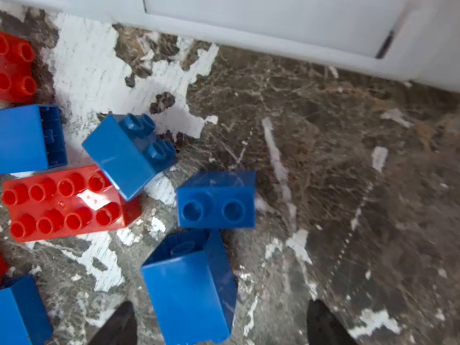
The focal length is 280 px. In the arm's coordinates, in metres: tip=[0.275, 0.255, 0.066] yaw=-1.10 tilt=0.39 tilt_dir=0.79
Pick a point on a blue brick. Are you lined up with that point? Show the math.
Blue brick: at (215, 196)
Where the gripper would land: (234, 244)
Offset right in the image ≈ -0.004 m
Offset up in the image ≈ 0.034 m
Image right, in the arm's axes = (cos(yaw), sin(yaw)) = (cos(-1.10), sin(-1.10)) = (0.454, -0.891)
Image up, in the arm's axes = (-sin(yaw), cos(yaw)) = (0.891, 0.454)
Move = offset right × image right + offset up × image up = -0.004 × (0.454, -0.891) + 0.034 × (0.891, 0.454) = (0.028, 0.019) m
New position = tip + move = (0.275, 0.255) + (0.028, 0.019) = (0.303, 0.274) m
Length of the move = √(0.028² + 0.019²) = 0.034 m
Lined up (within 0.02 m)? 0.034 ≥ 0.02, so no
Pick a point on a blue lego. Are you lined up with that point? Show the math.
Blue lego: at (19, 132)
Where the gripper would land: (234, 244)
Offset right in the image ≈ -0.110 m
Offset up in the image ≈ 0.056 m
Image right, in the arm's axes = (cos(yaw), sin(yaw)) = (cos(-1.10), sin(-1.10)) = (0.454, -0.891)
Image up, in the arm's axes = (-sin(yaw), cos(yaw)) = (0.891, 0.454)
Move = offset right × image right + offset up × image up = -0.110 × (0.454, -0.891) + 0.056 × (0.891, 0.454) = (0.000, 0.123) m
New position = tip + move = (0.275, 0.255) + (0.000, 0.123) = (0.275, 0.378) m
Length of the move = √(0.000² + 0.123²) = 0.123 m
Lined up (within 0.02 m)? 0.123 ≥ 0.02, so no
